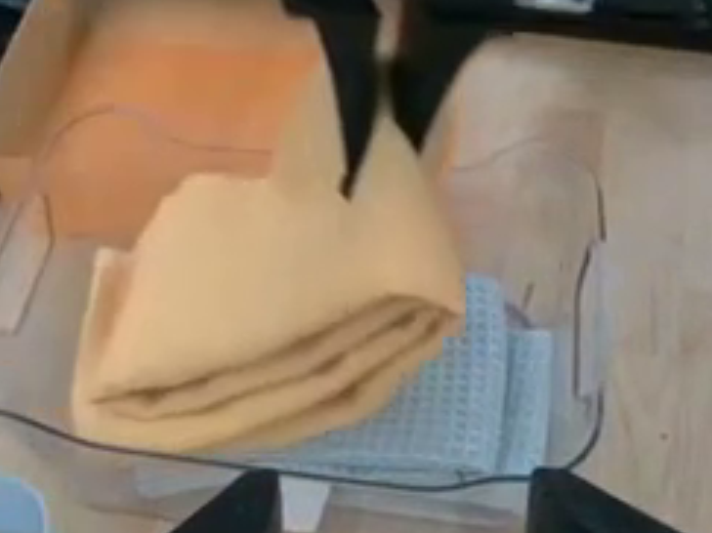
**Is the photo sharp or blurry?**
It is fairly soft and blurry, with little fine detail.

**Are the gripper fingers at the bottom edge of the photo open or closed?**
Open, spread apart

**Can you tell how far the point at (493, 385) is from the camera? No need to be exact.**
Roughly 42 centimeters.

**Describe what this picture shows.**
Black jaws at the top hold a folded yellow cloth over a clear plastic container with a light blue textured cloth in it, on a pale wooden surface.

